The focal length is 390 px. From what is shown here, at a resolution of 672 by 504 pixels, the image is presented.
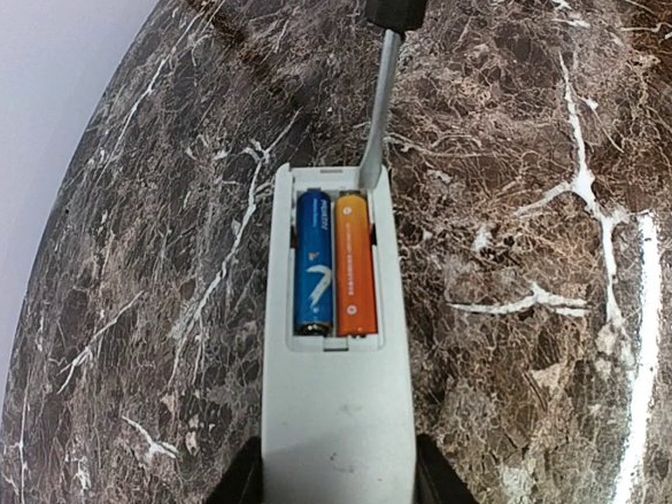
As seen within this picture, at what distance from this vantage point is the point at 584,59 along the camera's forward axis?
203 millimetres

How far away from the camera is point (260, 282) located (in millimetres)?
253

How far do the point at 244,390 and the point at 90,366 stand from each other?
0.186 m

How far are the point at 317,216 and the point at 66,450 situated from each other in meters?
0.376

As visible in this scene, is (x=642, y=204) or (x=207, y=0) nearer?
(x=642, y=204)

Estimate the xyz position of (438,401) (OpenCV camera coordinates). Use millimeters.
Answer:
(51, 75, 184)

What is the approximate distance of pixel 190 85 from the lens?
375 millimetres

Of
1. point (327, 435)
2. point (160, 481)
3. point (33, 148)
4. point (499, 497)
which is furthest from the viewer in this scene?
point (33, 148)

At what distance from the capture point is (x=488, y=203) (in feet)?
0.674

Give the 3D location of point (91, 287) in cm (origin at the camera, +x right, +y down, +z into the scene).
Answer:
(-24.2, 3.6, 33.8)

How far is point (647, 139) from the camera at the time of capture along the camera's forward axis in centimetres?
17.3

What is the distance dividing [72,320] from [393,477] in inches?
15.21

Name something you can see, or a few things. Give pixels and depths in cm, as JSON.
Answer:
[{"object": "remote control", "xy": [336, 421], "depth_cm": 8.3}, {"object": "batteries", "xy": [354, 266], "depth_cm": 10.4}]

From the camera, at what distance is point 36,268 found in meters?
0.416

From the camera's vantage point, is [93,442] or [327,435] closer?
[327,435]

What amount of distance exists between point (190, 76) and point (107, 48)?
11.24 inches

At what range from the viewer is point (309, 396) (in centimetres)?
8.6

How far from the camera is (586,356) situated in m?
0.160
